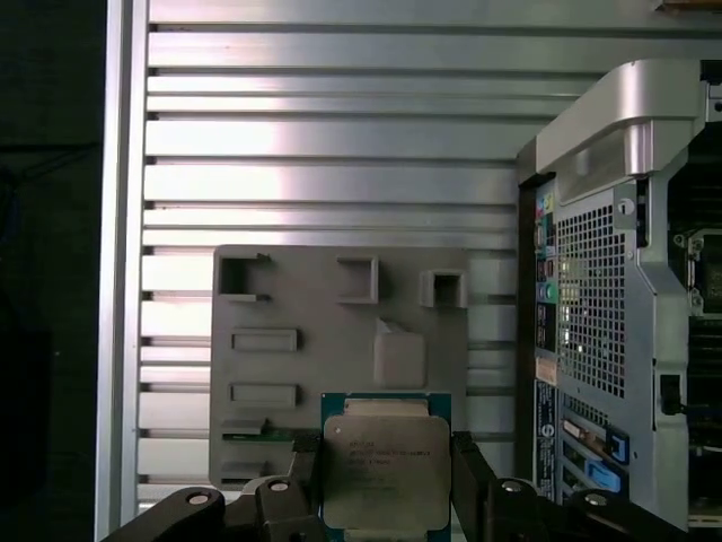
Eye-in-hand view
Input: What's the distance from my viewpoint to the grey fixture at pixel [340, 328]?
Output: 0.382 meters.
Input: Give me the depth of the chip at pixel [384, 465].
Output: 0.150 meters.
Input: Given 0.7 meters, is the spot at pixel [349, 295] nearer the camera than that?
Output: Yes.
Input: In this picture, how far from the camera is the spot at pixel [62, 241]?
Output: 1.232 meters.
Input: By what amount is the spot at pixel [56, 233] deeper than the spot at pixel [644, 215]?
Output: 0.994 meters.
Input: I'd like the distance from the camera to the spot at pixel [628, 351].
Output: 0.240 meters.
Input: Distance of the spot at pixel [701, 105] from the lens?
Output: 0.223 meters.
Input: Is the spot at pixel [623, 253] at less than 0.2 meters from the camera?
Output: No.
